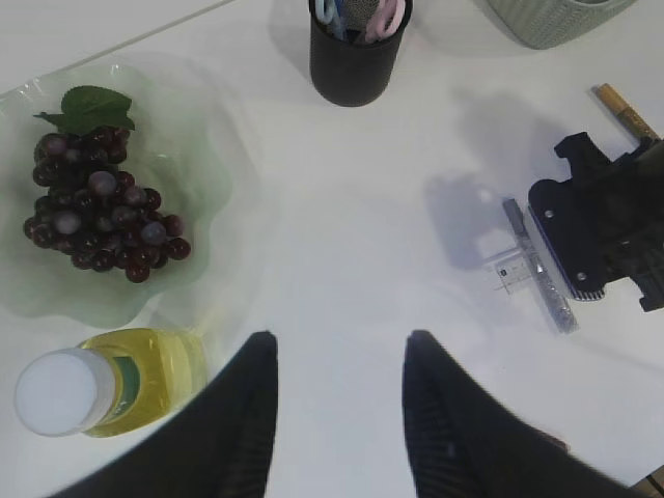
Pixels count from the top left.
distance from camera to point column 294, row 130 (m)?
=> Roughly 0.494 meters
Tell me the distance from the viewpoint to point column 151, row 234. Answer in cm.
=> Roughly 38.8 centimeters
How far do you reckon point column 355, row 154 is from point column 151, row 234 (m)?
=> Roughly 0.204 meters
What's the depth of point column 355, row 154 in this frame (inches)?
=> Roughly 19.3 inches
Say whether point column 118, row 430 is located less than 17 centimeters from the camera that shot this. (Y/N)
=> N
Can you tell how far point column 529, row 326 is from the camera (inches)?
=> Roughly 18.1 inches
